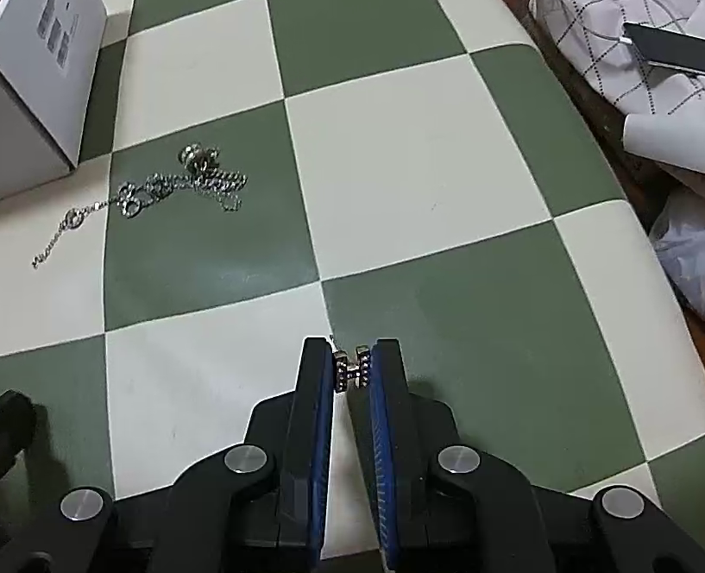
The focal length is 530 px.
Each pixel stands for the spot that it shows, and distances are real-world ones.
**Next, the distance between the spot at [622, 543] and the spot at [249, 291].**
13.1 cm.

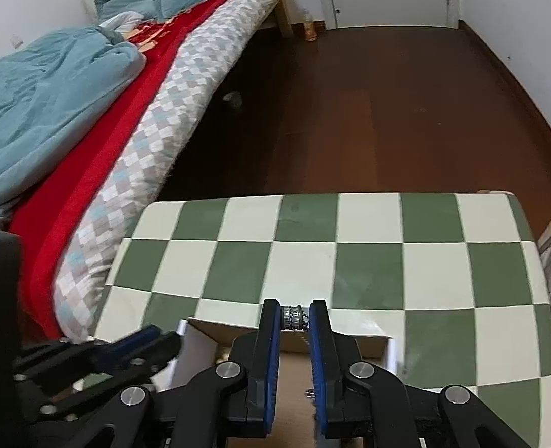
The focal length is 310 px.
**Next, the distance between the spot at [454, 212] and the spot at [271, 193].**
75.1 cm.

